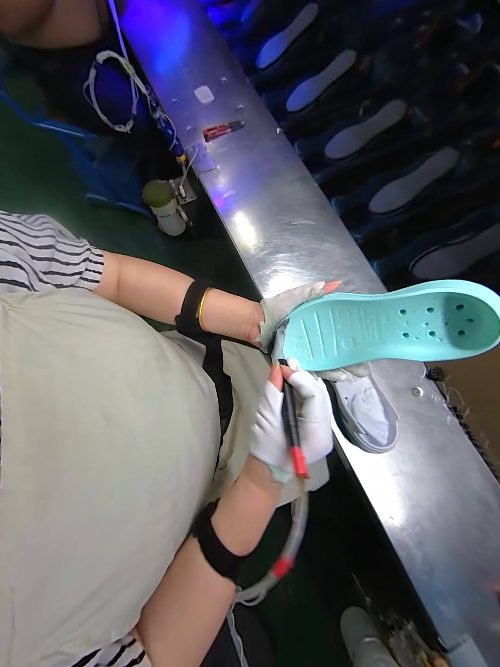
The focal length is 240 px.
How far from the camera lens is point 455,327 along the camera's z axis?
225 millimetres

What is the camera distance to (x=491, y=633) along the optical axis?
14.43 inches

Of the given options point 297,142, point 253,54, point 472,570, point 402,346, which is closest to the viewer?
point 402,346

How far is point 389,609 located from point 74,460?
61.5 cm

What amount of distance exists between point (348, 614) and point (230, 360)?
1.815 ft

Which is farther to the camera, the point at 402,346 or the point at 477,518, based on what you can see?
the point at 477,518

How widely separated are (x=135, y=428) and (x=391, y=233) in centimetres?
64.5

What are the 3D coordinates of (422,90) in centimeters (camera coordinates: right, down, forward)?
(47.0, -66.1, 65.8)

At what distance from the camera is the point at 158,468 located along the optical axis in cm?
20.0

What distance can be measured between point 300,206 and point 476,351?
449mm

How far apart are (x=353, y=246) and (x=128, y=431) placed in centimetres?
52.5

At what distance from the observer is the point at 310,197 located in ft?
1.77

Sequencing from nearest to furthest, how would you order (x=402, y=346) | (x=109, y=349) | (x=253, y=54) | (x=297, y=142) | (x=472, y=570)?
1. (x=109, y=349)
2. (x=402, y=346)
3. (x=472, y=570)
4. (x=297, y=142)
5. (x=253, y=54)

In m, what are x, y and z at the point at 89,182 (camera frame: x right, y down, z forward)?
(-0.763, -0.720, 1.151)

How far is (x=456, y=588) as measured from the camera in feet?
1.20

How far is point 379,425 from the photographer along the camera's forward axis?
0.39 meters

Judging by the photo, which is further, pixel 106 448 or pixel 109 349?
pixel 109 349

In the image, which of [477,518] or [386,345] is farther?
[477,518]

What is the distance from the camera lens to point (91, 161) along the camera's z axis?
1069mm

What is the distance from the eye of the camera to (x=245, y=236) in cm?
52.9

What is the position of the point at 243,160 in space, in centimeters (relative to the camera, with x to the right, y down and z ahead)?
(-1.6, -40.6, 56.7)

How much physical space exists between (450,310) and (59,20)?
3.987 ft

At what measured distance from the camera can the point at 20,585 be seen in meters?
0.12
